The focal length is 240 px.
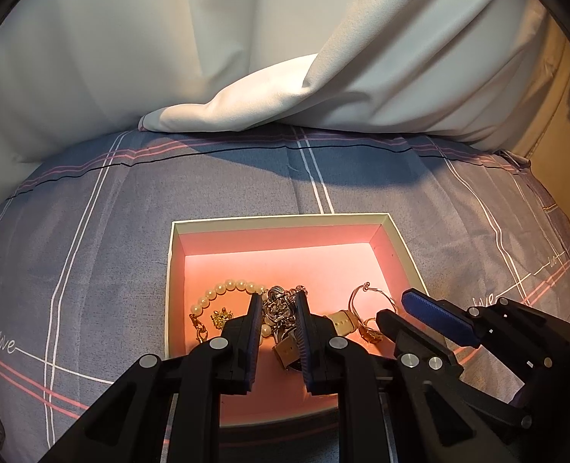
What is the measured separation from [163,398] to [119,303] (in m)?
0.161

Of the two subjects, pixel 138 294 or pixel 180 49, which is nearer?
pixel 138 294

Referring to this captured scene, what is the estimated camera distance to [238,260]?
215 mm

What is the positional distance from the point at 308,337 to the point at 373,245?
18.6 centimetres

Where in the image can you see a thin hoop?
(371, 299)

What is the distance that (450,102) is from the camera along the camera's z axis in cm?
25.9

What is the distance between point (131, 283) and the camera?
0.184m

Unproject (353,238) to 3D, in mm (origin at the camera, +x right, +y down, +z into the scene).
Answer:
(72, 7, 239)

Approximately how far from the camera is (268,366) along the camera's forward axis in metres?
0.160

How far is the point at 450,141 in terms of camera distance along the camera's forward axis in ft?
1.435

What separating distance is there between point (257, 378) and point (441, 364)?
0.137 m

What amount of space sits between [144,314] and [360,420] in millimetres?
191

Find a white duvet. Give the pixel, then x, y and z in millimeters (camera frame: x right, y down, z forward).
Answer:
(280,78), at (-4, -159, 205)

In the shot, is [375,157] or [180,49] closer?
[180,49]

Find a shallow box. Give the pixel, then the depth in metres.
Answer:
(280, 221), 0.196 metres

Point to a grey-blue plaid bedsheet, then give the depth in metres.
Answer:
(89, 249), 0.200 metres

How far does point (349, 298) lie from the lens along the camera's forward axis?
0.208m

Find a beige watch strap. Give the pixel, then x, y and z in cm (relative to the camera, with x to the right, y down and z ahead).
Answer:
(343, 322), at (3.8, 5.9, 14.2)

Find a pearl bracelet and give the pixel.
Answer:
[218,291]

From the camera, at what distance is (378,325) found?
0.399 ft

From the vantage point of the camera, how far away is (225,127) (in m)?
0.256

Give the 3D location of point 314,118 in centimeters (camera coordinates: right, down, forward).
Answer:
(4.5, -17.0, 32.4)

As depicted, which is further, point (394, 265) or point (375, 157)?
point (375, 157)
